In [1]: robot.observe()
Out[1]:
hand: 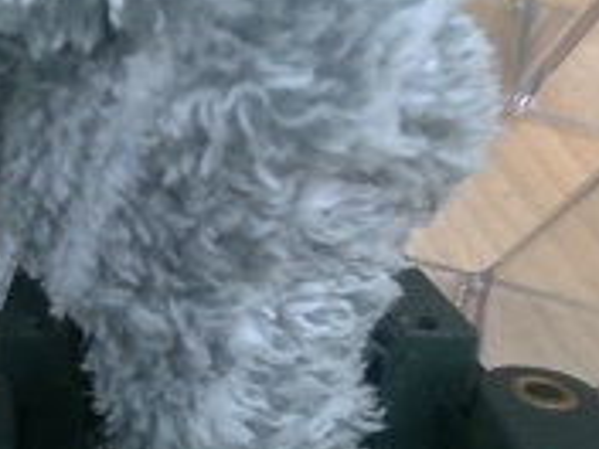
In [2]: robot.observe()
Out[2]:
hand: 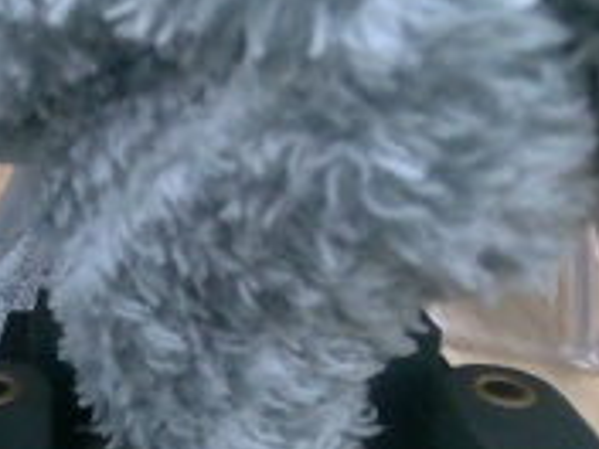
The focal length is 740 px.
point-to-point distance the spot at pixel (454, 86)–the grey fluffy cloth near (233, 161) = 1.8 centimetres.
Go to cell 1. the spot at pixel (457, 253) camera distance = 22.1 centimetres.
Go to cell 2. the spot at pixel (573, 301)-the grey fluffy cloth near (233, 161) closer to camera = The grey fluffy cloth near (233, 161).
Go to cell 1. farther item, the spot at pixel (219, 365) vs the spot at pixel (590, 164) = The spot at pixel (590, 164).
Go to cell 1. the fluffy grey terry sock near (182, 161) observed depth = 6.7 centimetres.
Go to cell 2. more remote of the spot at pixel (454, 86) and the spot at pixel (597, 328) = The spot at pixel (597, 328).
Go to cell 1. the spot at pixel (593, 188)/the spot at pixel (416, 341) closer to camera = The spot at pixel (416, 341).
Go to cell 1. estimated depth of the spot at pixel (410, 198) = 7.5 centimetres.
